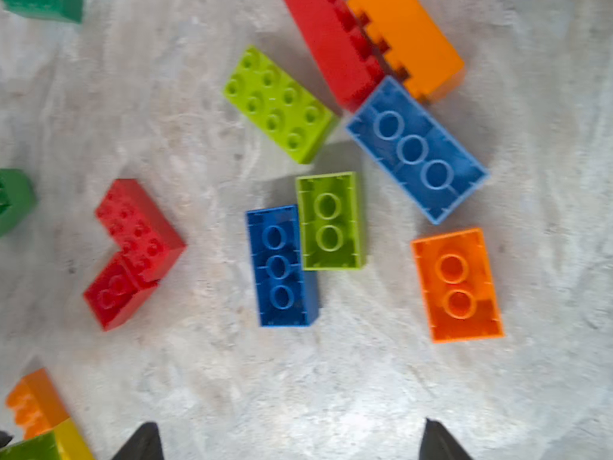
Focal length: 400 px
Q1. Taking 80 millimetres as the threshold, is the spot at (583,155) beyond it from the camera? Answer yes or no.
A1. Yes.

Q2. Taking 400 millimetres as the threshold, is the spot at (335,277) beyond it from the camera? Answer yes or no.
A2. No.

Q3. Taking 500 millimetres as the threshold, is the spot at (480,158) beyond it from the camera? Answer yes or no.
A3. No.

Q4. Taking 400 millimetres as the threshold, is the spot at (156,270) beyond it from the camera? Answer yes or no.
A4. No.

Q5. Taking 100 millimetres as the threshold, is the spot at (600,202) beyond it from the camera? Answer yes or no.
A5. Yes.

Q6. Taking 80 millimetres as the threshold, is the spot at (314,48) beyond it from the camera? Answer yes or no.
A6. Yes.

